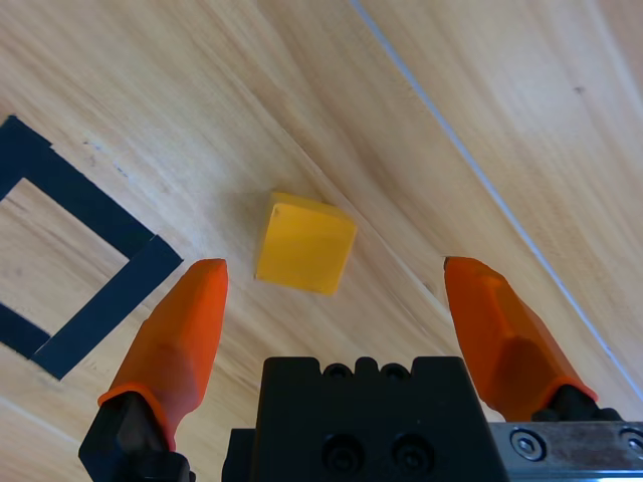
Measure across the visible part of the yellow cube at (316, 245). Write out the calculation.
True size ≈ 4.1 cm
Edge pixels: (263, 234), (349, 253)
Size in pixels = sqrt((349 - 263)^2 + (253 - 234)^2) = 88 px
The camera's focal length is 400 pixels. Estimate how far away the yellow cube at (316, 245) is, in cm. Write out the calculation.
Distance from the camera = focal length * true size / size in pixels = 400 * 4.1 / 88 = 18.6 cm
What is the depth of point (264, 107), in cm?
19.8
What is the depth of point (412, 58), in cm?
20.2
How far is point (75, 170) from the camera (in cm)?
19.2
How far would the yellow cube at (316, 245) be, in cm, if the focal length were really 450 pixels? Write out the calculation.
Distance from the camera = focal length * true size / size in pixels = 450 * 4.1 / 88 = 21.0 cm
